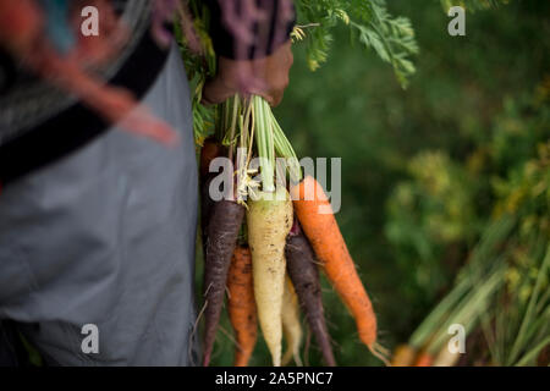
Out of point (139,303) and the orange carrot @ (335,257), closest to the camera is point (139,303).
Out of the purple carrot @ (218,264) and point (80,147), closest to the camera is point (80,147).
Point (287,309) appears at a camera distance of 81.0 centimetres.
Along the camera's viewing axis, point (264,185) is 65.1 centimetres out.
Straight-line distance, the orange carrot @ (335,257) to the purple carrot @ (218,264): 13.3 centimetres.
